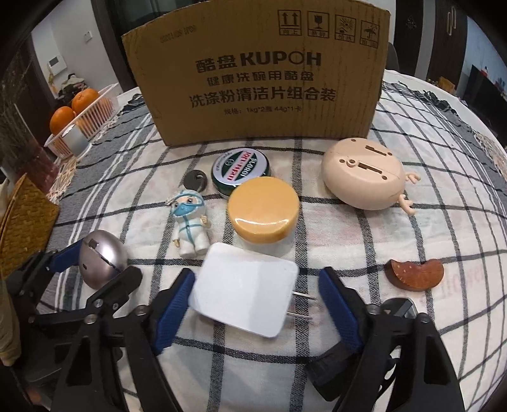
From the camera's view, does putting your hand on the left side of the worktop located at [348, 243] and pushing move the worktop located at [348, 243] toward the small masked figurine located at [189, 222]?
No.
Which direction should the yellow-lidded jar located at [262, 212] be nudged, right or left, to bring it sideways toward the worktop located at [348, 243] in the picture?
Right.
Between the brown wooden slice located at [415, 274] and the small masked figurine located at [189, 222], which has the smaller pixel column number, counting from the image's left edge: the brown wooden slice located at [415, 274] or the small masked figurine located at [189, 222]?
The small masked figurine.
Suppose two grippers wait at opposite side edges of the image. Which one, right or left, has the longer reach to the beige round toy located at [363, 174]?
Left.
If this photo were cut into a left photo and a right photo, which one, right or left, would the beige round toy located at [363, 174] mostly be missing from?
Left.
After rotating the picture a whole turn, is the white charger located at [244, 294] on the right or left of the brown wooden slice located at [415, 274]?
Left.
